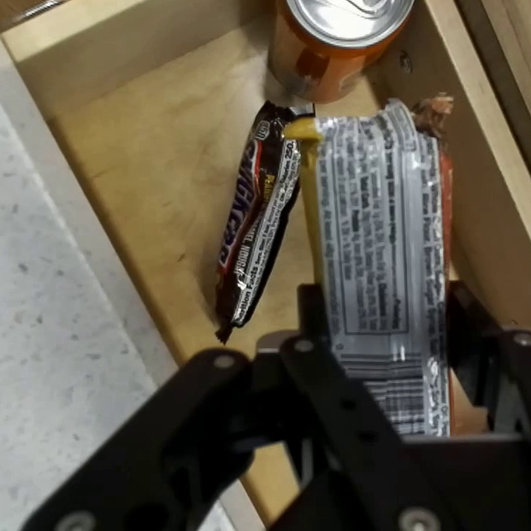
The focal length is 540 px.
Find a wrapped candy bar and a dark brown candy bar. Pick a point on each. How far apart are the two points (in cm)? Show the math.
Wrapped candy bar: pixel (377, 213), depth ≈ 15.2 cm
Dark brown candy bar: pixel (258, 222), depth ≈ 27.8 cm
Gap in the image plane ≈ 4.0 cm
Depth gap = 27.8 − 15.2 = 12.6 cm
Total distance = √(gap in the image plane² + depth gap²) = √(4.0² + 12.6²) = 13.2 cm
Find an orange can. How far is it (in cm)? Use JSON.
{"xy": [324, 67], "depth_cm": 24.0}
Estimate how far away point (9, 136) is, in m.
0.160
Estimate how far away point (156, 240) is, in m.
0.318
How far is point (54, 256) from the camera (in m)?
0.164
